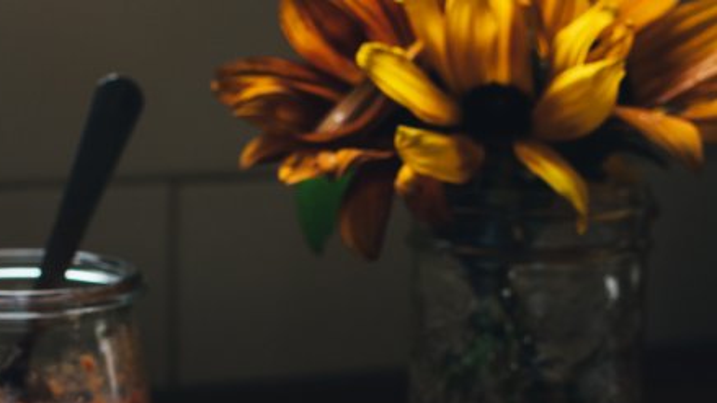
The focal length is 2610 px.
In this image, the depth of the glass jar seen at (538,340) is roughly 0.771 meters.
